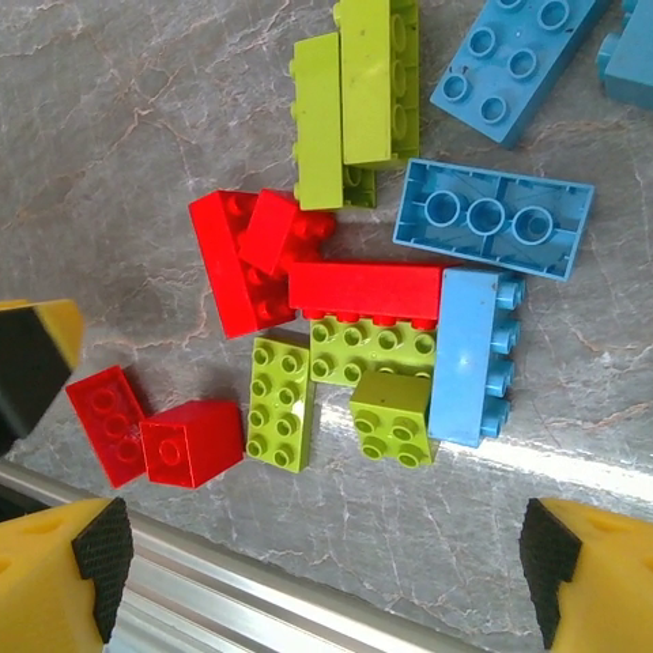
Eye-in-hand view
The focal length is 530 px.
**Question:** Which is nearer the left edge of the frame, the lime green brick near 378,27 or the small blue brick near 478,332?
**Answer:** The lime green brick.

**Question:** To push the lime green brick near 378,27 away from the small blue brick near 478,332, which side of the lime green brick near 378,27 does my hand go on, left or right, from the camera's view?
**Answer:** Right.

